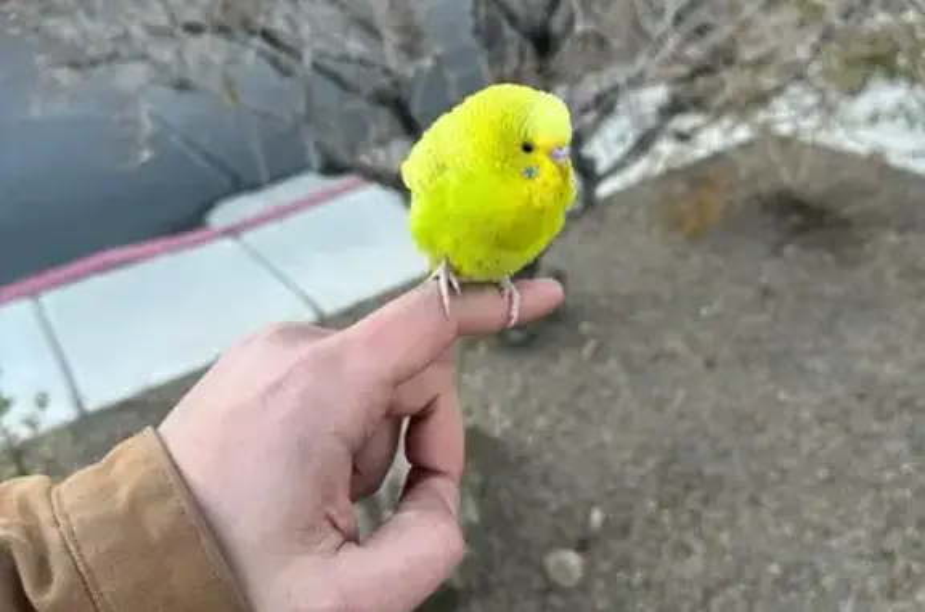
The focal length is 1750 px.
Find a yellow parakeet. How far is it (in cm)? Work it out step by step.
Pixel: (492, 187)
Edges: (447, 312), (524, 87)
Size in the image = sqrt((524 - 447)^2 + (312 - 87)^2) = 238 px
True size ≈ 8.0 cm
Distance = focal length * true size / size in the image = 1750 * 8.0 / 238 = 58.8 cm
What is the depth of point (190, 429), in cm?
58.3
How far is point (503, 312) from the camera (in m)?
0.642
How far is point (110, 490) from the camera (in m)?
0.560
